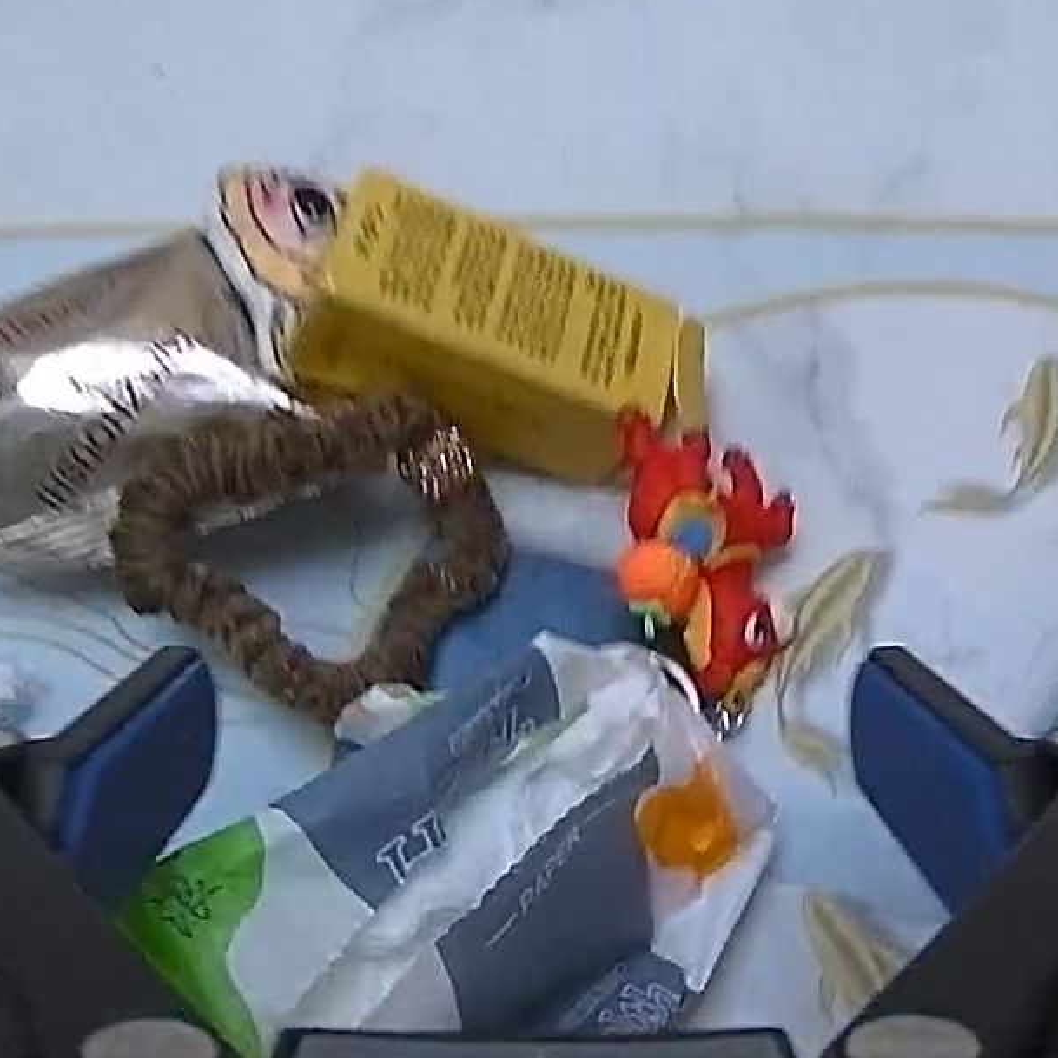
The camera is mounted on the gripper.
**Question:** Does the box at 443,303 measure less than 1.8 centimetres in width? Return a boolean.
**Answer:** false

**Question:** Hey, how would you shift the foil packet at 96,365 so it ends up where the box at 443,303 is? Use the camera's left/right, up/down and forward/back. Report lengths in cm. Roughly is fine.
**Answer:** 7 to the right, 1 up, 0 back

